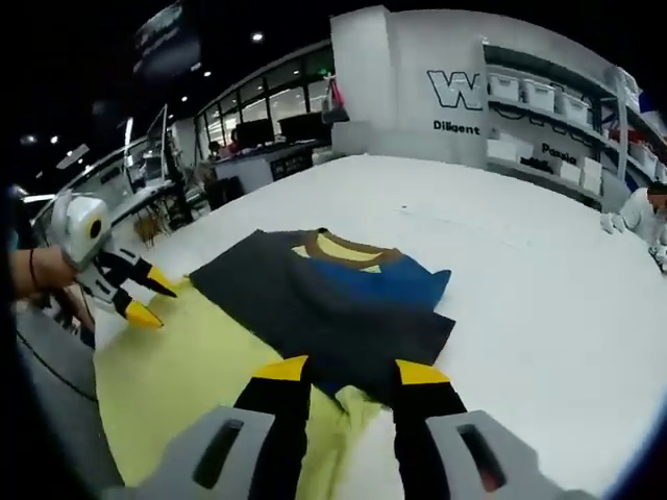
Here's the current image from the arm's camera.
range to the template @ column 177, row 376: 144mm.
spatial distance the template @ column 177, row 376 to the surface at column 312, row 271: 195mm.
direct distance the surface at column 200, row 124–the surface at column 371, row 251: 6687mm.
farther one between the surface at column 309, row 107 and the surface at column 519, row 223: The surface at column 309, row 107.
